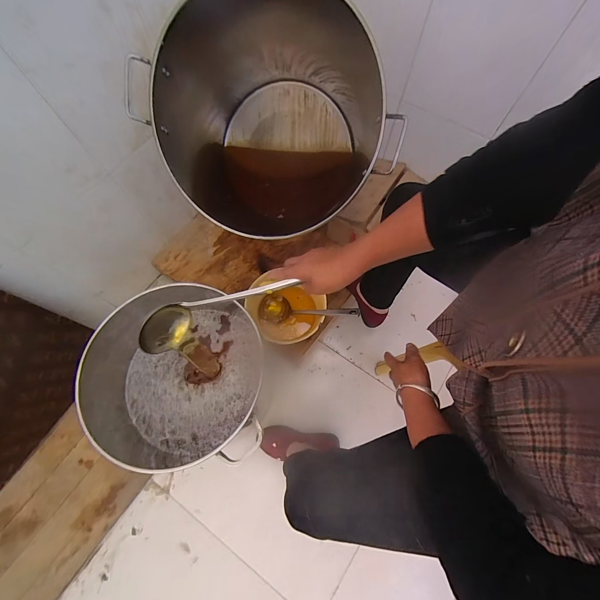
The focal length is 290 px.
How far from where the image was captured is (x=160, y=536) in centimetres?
75.2

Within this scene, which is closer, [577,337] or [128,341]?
[577,337]

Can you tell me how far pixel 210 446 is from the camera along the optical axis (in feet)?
2.100

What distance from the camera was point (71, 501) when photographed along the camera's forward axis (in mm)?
762

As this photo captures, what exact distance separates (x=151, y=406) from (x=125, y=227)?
489mm

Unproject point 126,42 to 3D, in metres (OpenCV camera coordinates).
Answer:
(-0.334, -0.494, 0.580)

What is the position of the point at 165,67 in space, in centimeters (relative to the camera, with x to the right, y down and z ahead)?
(-24.2, -41.8, 54.2)

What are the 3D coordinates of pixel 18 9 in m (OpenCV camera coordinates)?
(-0.413, -0.425, 0.446)

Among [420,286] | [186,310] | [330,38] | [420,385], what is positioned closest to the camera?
[420,385]

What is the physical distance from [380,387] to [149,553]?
0.767 meters

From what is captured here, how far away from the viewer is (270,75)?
0.862 meters

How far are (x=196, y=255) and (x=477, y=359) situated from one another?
0.839 m

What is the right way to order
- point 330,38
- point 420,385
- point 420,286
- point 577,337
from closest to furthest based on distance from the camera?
point 577,337
point 420,385
point 330,38
point 420,286

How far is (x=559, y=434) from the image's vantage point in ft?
0.540

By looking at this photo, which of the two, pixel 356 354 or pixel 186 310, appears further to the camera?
pixel 356 354

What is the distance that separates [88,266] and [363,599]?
1108 millimetres

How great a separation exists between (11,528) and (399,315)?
4.067ft

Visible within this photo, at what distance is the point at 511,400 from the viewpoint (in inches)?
8.03

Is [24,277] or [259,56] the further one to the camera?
[259,56]

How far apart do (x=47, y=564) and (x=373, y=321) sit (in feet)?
3.456

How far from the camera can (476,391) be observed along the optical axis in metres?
0.308

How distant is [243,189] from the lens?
33.76 inches

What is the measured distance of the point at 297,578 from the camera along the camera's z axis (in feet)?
2.356
